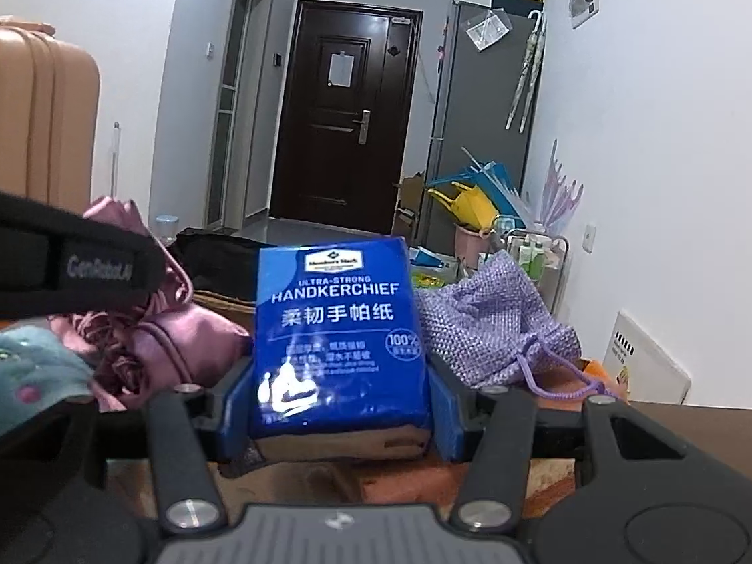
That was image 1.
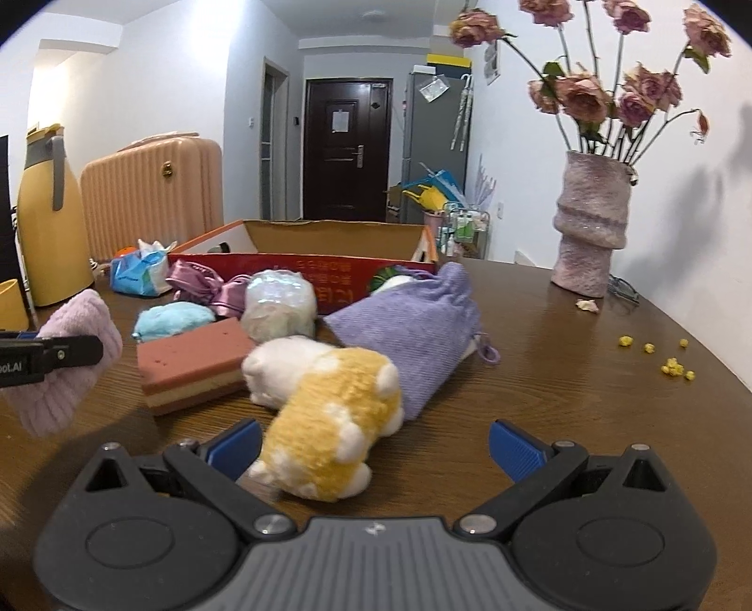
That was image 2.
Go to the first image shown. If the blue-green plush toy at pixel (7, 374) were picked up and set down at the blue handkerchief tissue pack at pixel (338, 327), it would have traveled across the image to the right.
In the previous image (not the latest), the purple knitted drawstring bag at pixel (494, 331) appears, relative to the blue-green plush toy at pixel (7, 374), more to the right.
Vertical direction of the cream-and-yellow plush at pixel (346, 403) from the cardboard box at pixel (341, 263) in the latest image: down
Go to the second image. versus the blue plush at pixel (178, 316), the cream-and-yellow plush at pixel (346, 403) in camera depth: closer
